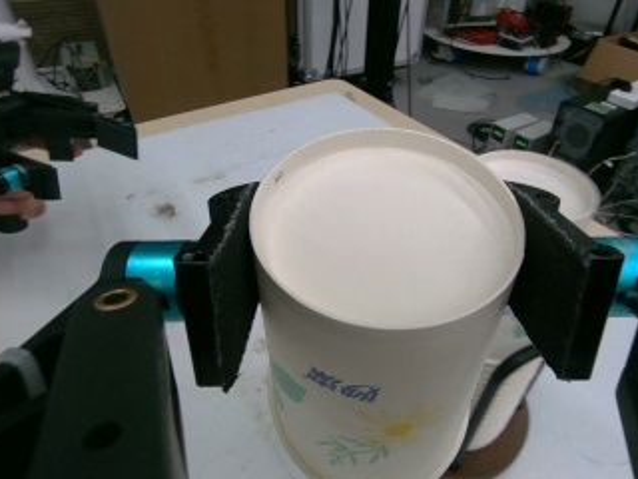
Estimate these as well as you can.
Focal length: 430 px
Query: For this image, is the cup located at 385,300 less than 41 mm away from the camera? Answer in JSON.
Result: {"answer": false}
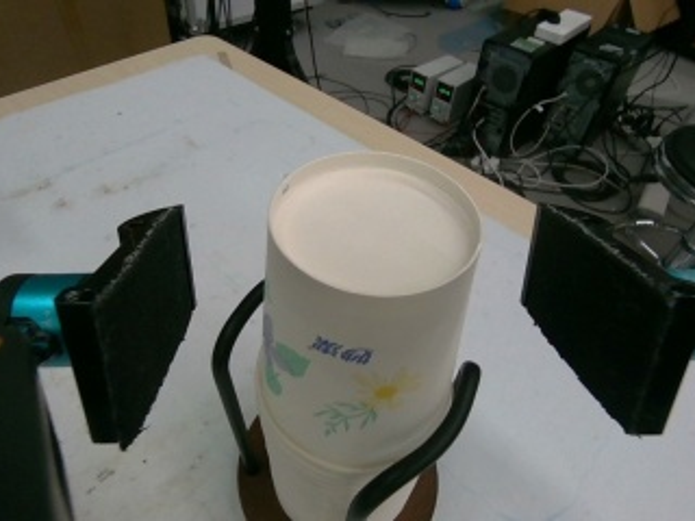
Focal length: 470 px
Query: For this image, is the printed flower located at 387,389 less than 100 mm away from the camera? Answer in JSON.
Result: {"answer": false}
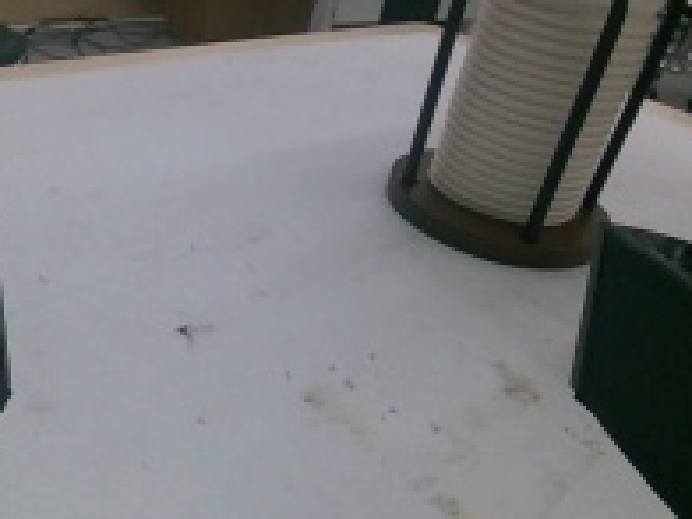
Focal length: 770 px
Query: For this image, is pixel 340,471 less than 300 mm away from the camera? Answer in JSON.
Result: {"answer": true}
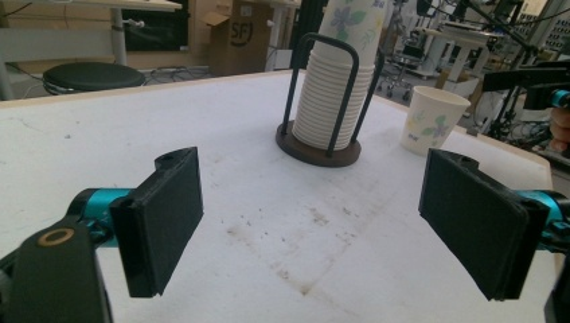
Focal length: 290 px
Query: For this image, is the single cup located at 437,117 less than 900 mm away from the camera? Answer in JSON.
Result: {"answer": true}
